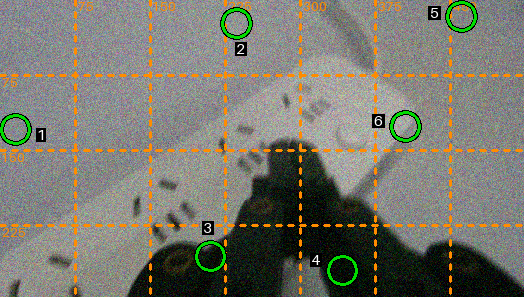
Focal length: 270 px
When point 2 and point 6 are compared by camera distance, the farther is point 2.
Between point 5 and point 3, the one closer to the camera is point 3.
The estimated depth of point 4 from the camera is 6.4 cm.
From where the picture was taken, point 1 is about 15.2 cm away.
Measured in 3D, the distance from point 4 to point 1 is 18.8 cm.
